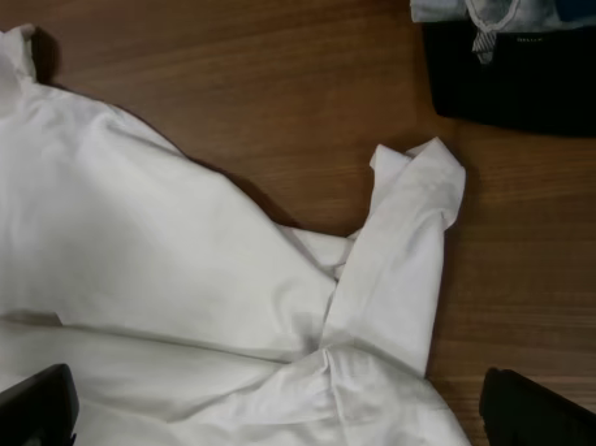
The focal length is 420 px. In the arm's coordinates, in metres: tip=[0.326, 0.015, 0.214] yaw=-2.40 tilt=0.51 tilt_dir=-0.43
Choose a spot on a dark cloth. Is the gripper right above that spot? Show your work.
Dark cloth: at (591, 82)
Spot straight below the gripper: (352, 293)
Offset right in the picture ≈ 0.150 m
Offset up in the picture ≈ 0.138 m
Picture right, in the arm's axes = (cos(yaw), sin(yaw)) = (cos(-2.40), sin(-2.40)) = (-0.737, -0.675)
Picture up, in the arm's axes = (-sin(yaw), cos(yaw)) = (0.675, -0.737)
Move = offset right × picture right + offset up × picture up = 0.150 × (-0.737, -0.675) + 0.138 × (0.675, -0.737) = (-0.017, -0.203) m
Goal = tip + move = (0.326, 0.015) + (-0.017, -0.203) = (0.309, -0.188) m
Distance to move = √((-0.017)² + (-0.203)²) = 0.204 m
Lined up (within 0.02 m)? 0.204 ≥ 0.02, so no
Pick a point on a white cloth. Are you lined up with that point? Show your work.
White cloth: at (246, 359)
Spot straight below the gripper: (352, 293)
Offset right in the picture ≈ -0.082 m
Offset up in the picture ≈ -0.054 m
Picture right, in the arm's axes = (cos(yaw), sin(yaw)) = (cos(-2.40), sin(-2.40)) = (-0.737, -0.675)
Picture up, in the arm's axes = (-sin(yaw), cos(yaw)) = (0.675, -0.737)
Move = offset right × picture right + offset up × picture up = -0.082 × (-0.737, -0.675) + (-0.054) × (0.675, -0.737) = (0.024, 0.095) m
Goal = tip + move = (0.326, 0.015) + (0.024, 0.095) = (0.350, 0.110) m
Distance to move = √(0.024² + 0.095²) = 0.098 m
Lined up (within 0.02 m)? 0.098 ≥ 0.02, so no
